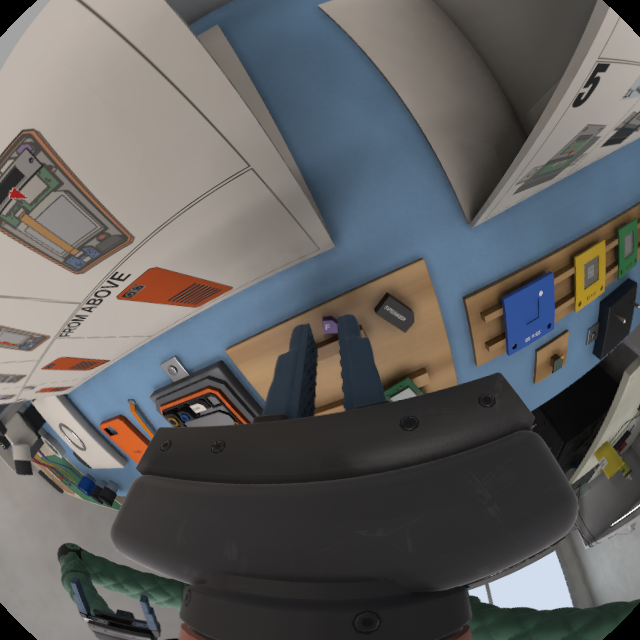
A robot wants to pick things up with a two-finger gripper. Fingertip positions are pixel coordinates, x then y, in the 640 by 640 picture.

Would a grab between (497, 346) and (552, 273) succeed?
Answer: No

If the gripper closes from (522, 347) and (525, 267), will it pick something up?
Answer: Yes

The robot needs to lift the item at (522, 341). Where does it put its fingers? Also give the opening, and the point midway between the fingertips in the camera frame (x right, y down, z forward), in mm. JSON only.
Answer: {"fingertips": [[523, 265], [527, 347]], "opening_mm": 81, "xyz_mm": [171, -8, 165]}

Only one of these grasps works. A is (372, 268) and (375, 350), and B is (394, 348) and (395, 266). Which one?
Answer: B

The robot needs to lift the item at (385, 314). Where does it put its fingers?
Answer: [[378, 331], [412, 289]]

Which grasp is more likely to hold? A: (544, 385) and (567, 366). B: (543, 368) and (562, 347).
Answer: B

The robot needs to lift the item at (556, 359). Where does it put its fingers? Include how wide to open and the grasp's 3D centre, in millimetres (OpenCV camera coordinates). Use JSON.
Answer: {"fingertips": [[542, 371], [565, 349]], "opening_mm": 38, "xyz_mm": [245, 42, 188]}

